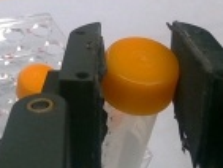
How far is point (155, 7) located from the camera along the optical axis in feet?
1.613

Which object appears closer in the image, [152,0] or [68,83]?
[68,83]

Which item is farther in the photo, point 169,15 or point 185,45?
point 169,15

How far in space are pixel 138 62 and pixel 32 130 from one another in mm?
45

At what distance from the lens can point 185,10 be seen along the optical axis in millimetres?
504

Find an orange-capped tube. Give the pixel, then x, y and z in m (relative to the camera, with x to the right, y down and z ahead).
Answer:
(138, 87), at (0.007, 0.001, 0.095)

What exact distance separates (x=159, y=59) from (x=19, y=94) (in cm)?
8.8

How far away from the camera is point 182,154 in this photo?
1.021 ft

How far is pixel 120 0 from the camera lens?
18.98 inches

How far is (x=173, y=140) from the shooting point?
1.052ft

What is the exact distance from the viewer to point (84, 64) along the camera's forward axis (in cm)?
8.4

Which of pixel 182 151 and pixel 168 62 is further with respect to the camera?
pixel 182 151

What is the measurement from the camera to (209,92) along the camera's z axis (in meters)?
0.078

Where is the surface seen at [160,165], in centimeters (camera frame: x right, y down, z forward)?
(4.1, 6.7, 29.8)

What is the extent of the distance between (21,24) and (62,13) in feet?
0.513

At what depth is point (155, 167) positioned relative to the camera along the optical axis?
29.6 cm

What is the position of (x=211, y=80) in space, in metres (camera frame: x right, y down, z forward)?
(0.022, -0.001, 0.078)
